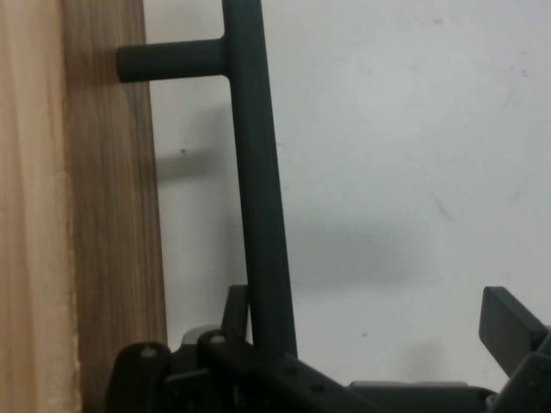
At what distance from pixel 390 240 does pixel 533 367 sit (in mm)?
145

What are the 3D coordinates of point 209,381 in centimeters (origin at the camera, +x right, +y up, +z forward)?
(-1.6, -4.2, 12.3)

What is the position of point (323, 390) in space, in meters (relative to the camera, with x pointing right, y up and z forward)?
(0.009, -0.035, 0.101)

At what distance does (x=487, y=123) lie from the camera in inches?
10.29

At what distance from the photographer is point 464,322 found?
0.813 ft

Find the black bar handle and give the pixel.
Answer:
[257,189]

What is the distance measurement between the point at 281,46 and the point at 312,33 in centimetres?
1.7

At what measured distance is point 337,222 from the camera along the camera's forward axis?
255 mm

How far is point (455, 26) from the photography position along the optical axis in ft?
0.88

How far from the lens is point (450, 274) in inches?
9.89

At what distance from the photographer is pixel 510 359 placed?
154 millimetres

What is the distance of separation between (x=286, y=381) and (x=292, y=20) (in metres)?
0.21

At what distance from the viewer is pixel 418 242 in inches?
9.98

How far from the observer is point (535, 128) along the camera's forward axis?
0.855 ft

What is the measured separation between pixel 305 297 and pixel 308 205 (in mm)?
45
